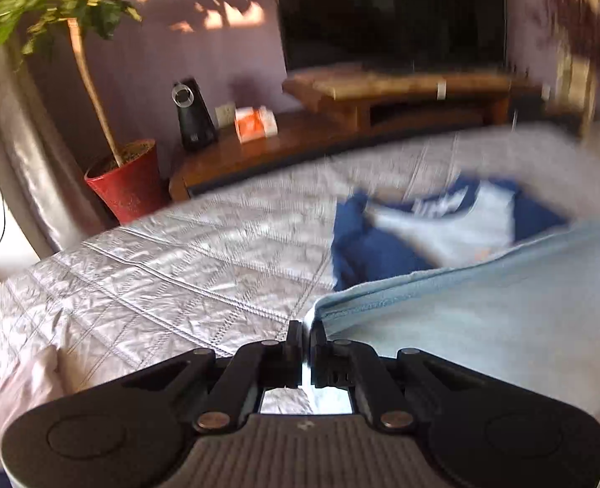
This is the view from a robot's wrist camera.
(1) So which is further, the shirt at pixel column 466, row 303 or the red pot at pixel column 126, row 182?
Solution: the red pot
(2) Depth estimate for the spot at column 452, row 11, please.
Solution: 85.0 cm
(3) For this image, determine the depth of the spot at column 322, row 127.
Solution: 93.8 cm
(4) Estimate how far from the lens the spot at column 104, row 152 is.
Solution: 100.6 cm
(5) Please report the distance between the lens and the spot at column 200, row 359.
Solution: 8.7 cm
